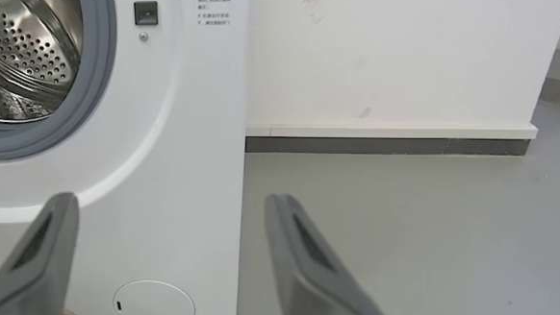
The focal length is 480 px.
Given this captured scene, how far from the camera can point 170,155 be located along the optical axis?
50.1 cm

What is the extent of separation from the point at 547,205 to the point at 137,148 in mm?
906

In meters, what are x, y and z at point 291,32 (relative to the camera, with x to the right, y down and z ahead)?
(0.016, -0.267, 1.061)

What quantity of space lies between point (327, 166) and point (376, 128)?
0.14 meters

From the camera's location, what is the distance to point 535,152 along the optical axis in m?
1.29

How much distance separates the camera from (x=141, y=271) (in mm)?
586

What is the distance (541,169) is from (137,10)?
3.481 ft

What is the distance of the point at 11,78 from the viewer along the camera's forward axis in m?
0.82

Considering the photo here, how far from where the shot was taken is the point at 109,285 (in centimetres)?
59.5

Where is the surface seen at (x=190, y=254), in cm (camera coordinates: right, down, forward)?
(-11.0, 12.0, 57.7)

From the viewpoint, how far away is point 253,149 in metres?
1.19

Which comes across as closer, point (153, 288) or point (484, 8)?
point (153, 288)

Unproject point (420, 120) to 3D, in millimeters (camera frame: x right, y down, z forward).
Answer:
(306, -83, 1198)

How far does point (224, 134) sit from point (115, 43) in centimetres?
14.4

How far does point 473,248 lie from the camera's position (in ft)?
3.15

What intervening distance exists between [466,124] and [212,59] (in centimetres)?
90.1

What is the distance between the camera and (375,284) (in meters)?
0.85

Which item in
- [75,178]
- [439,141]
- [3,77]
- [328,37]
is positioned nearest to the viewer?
[75,178]

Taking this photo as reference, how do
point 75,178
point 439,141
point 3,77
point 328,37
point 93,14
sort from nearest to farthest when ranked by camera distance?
point 93,14 → point 75,178 → point 3,77 → point 328,37 → point 439,141

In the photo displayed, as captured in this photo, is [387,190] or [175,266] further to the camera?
[387,190]

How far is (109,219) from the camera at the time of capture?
1.764 feet

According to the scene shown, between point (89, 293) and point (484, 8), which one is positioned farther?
point (484, 8)

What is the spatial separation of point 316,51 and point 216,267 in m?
0.64
